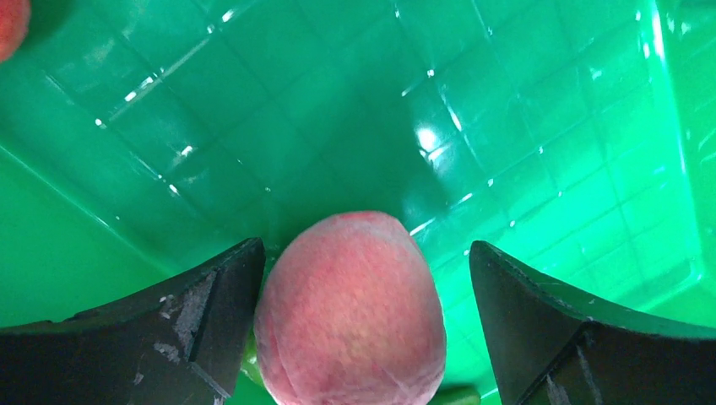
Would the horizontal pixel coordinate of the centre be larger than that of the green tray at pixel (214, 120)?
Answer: yes
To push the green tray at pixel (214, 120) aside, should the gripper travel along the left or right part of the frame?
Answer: left
